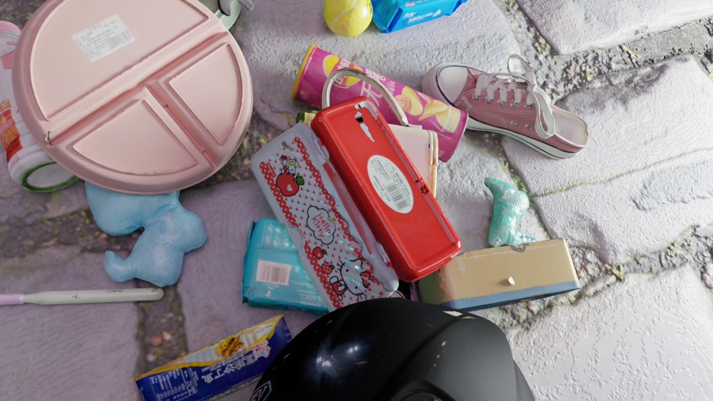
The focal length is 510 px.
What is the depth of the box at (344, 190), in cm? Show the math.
Opposite edges: (294, 125), (393, 294)
Real size across the view ≈ 19.9 cm
Size in pixels = √((393 - 294)² + (294 - 125)²) = 196 px
Depth = focal length × real size / size in pixels = 510 × 19.9 / 196 = 51.8 cm
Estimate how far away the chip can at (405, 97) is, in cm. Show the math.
Opposite edges: (298, 70), (460, 140)
Real size across the view ≈ 21.9 cm
Size in pixels = √((460 - 298)² + (140 - 70)²) = 176 px
Depth = focal length × real size / size in pixels = 510 × 21.9 / 176 = 63.5 cm
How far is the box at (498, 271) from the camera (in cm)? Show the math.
Opposite edges: (417, 291), (573, 262)
Real size across the view ≈ 17.8 cm
Size in pixels = √((573 - 417)² + (291 - 262)²) = 159 px
Depth = focal length × real size / size in pixels = 510 × 17.8 / 159 = 57.1 cm
